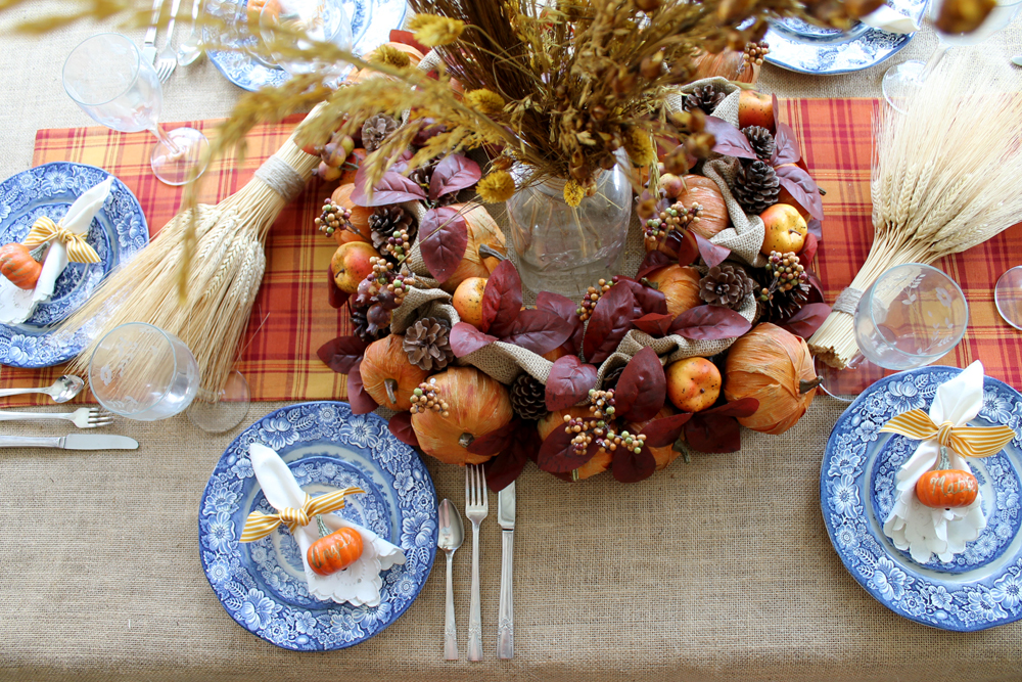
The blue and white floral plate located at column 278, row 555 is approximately 10 inches in width.
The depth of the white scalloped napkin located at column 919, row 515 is 29 inches.
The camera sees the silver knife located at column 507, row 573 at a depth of 30 inches.
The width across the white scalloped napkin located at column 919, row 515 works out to 3 inches.
